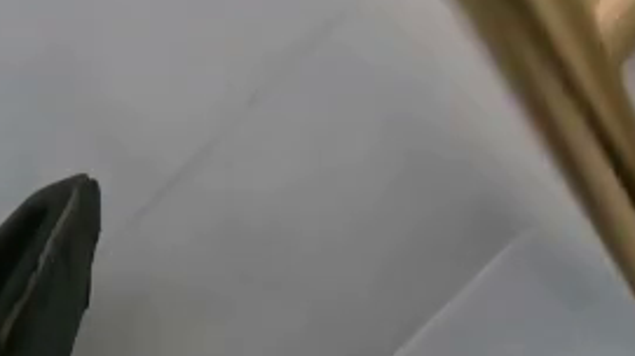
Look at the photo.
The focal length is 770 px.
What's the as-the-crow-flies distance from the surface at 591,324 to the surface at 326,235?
29 centimeters
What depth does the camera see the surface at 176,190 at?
66 centimeters
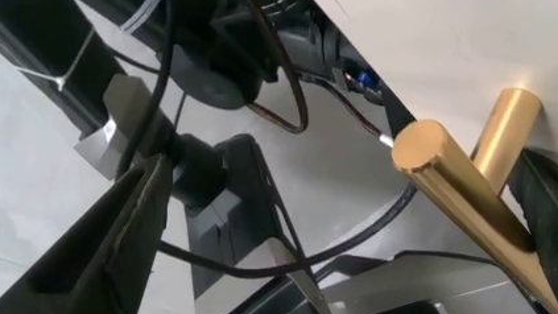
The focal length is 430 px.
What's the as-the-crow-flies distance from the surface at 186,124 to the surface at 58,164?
23 centimeters
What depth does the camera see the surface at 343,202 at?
101 centimeters
